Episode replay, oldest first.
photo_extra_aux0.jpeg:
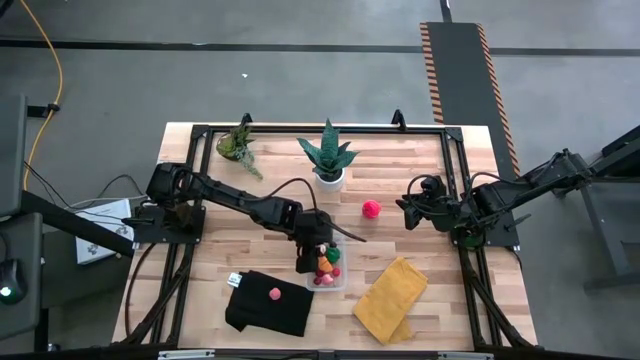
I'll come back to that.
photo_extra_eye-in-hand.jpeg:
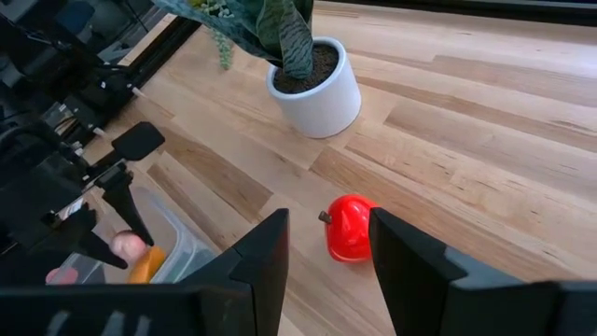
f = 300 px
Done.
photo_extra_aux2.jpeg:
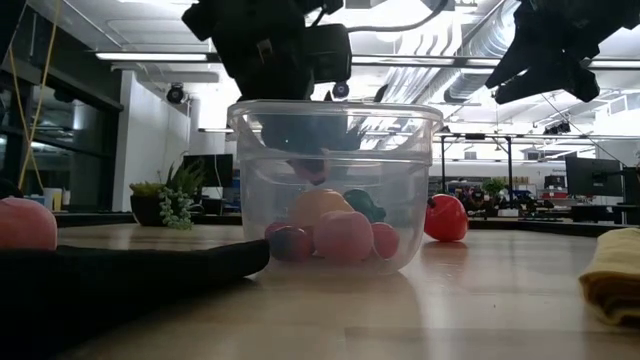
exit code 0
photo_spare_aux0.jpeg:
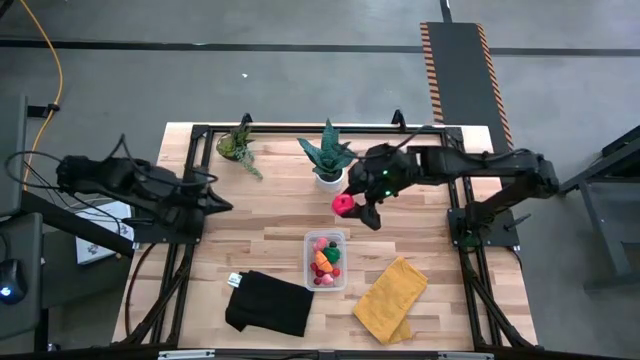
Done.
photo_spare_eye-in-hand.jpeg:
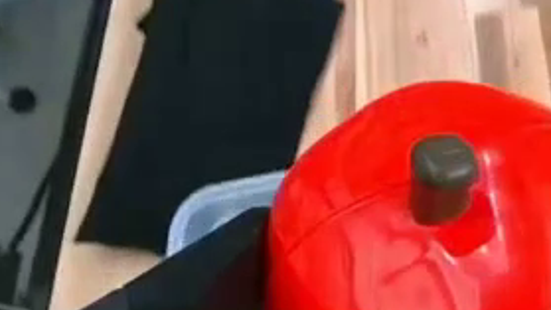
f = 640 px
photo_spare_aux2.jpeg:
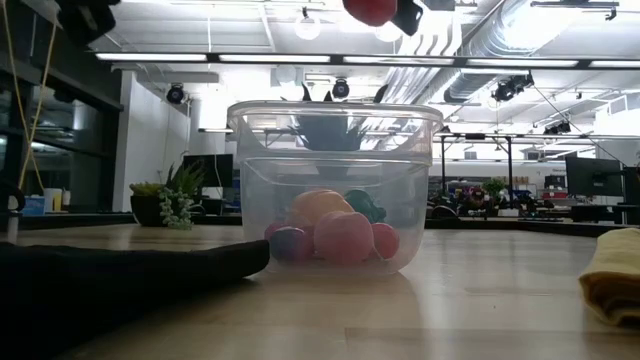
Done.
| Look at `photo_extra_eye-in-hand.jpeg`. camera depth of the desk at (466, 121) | 309 mm. |
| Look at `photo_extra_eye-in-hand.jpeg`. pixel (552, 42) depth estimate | 314 mm. |
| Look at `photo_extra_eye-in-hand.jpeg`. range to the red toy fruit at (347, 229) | 247 mm. |
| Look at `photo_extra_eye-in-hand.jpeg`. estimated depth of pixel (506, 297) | 43 mm. |
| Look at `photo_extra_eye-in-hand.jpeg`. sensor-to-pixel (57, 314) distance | 36 mm. |
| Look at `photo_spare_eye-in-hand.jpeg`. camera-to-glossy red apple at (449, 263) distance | 78 mm. |
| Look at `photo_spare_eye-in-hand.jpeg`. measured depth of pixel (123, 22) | 586 mm. |
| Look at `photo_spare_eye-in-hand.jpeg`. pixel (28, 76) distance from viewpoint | 1961 mm. |
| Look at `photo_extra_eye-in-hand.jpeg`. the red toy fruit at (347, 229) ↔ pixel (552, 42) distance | 298 mm. |
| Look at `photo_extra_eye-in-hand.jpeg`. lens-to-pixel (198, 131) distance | 481 mm. |
